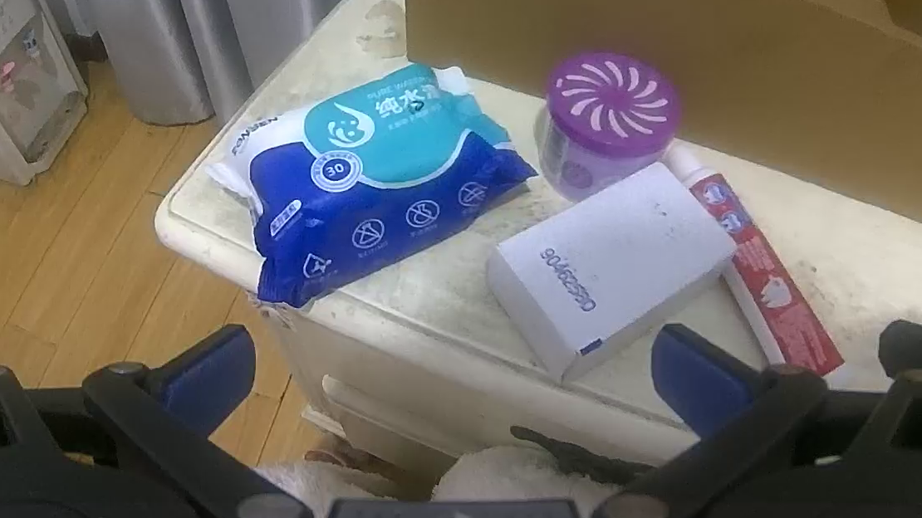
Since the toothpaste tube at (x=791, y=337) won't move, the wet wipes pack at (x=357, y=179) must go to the right in the image to meet it.
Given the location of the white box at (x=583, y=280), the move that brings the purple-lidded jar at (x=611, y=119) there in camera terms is 23 mm to the left, 75 mm down and 40 mm back.
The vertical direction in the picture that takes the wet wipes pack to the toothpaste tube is down.
